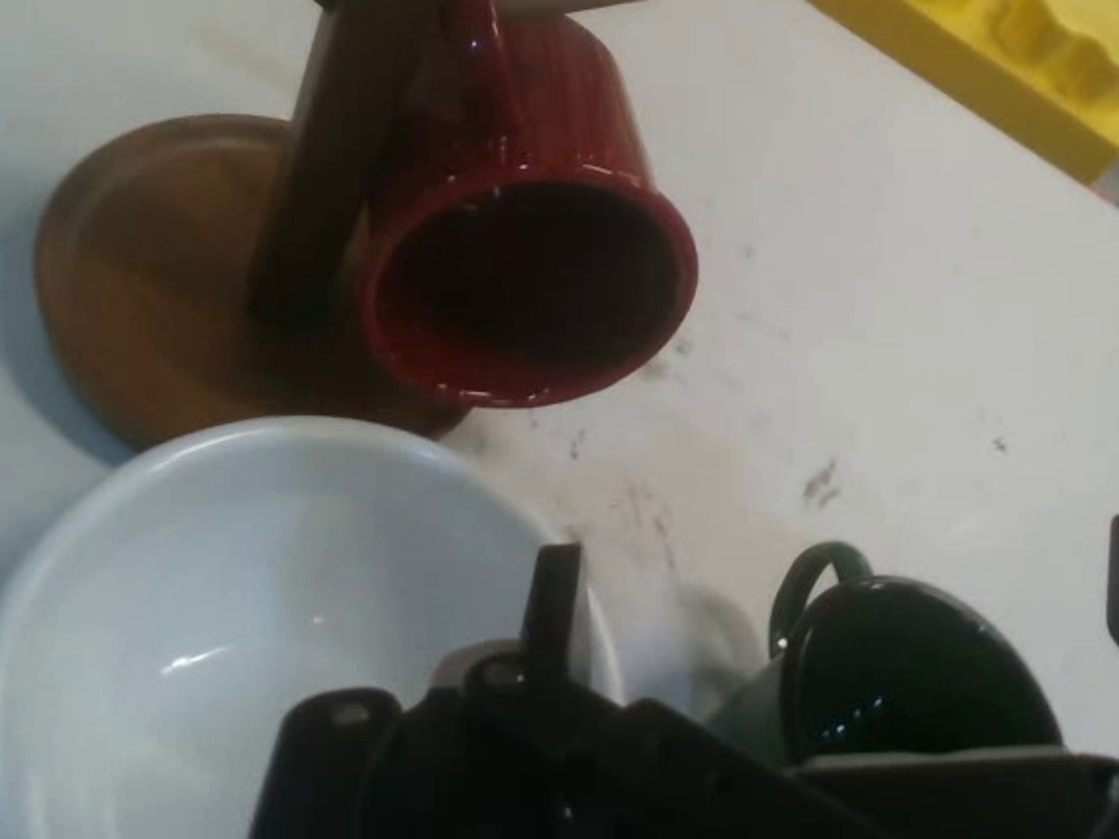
Need the farther of the bowl at pixel 271,563 and the red mug at pixel 534,261 from the camera. Reply in plain English.
Answer:
Looks like the red mug.
Give me the depth of the green mug at pixel 886,667. I need it in inches. Reply in plain English.
Answer:
14.0 inches or so.
How far should the jaws open to grab the red mug at pixel 534,261 (inches)? Reply in plain English.
Answer:
It measures about 3.6 inches.
